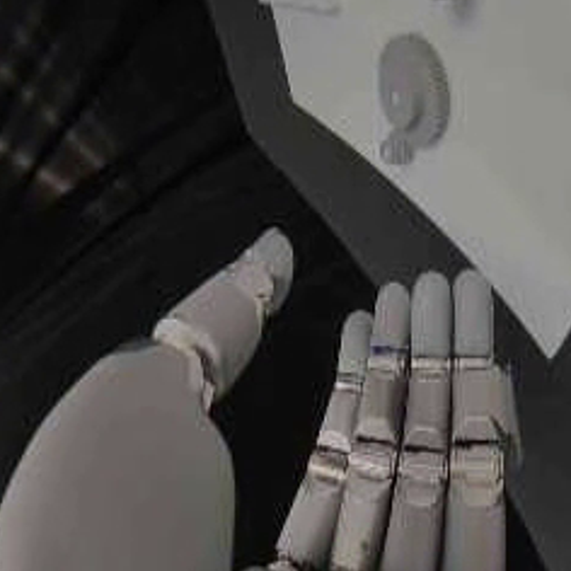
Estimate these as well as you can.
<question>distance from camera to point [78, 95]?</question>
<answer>It's roughly 1180 millimetres from the lens.</answer>
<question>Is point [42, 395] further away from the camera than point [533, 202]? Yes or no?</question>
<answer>Yes.</answer>
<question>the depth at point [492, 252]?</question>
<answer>Depth: 205 millimetres.</answer>
